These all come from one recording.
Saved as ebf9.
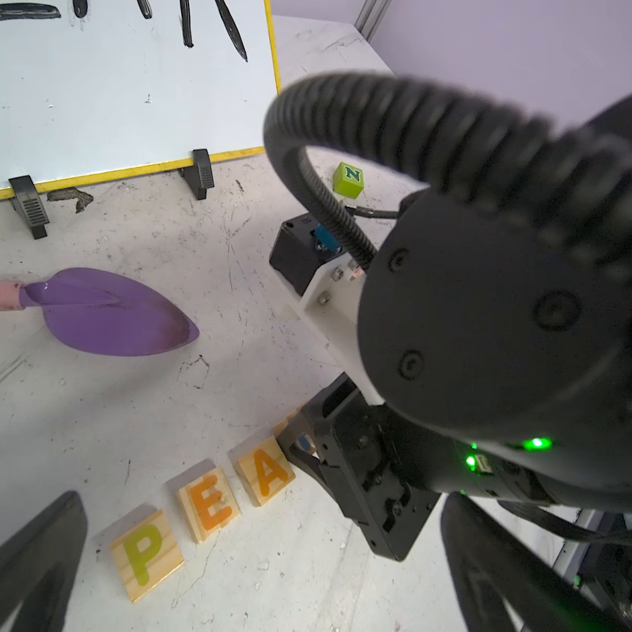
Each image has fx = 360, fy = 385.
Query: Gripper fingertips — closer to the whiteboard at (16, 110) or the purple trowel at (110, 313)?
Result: purple trowel
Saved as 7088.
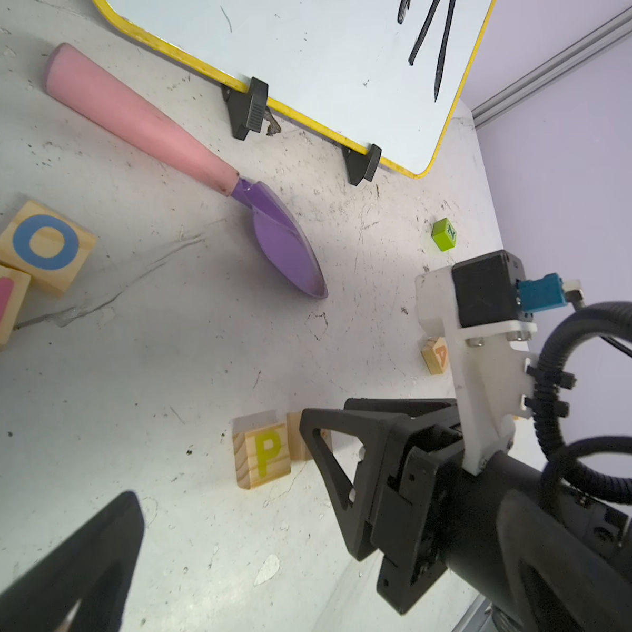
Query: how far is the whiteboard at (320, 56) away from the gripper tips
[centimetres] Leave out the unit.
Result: 30.1
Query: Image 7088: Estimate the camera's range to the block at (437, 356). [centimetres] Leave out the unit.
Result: 38.9
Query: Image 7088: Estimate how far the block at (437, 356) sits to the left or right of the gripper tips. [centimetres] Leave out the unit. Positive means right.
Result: +12.3
